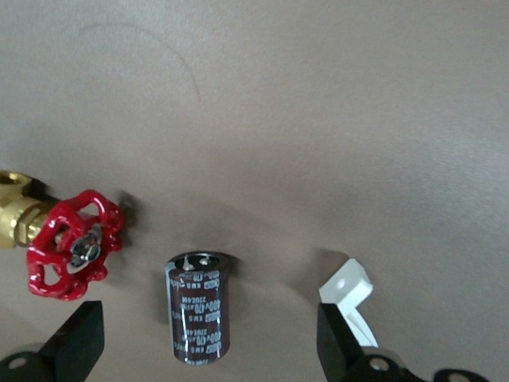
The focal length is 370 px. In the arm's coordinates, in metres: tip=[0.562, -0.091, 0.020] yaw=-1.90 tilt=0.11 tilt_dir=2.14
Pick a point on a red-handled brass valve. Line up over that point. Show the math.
Red-handled brass valve: pixel (70, 248)
Where the gripper would land: (210, 320)
Error right in the picture ≈ -0.057 m
Error up in the picture ≈ 0.039 m
Picture right, in the arm's axes = (cos(yaw), sin(yaw)) = (cos(-1.90), sin(-1.90)) = (-0.323, -0.946)
Picture up, in the arm's axes = (-sin(yaw), cos(yaw)) = (0.946, -0.323)
Move = error right × picture right + error up × picture up = -0.057 × (-0.323, -0.946) + 0.039 × (0.946, -0.323) = (0.055, 0.041) m
Goal = tip + move = (0.562, -0.091) + (0.055, 0.041) = (0.617, -0.050) m
Distance to move = √(0.055² + 0.041²) = 0.069 m
Lined up already (within 0.02 m)? 0.069 ≥ 0.02, so no
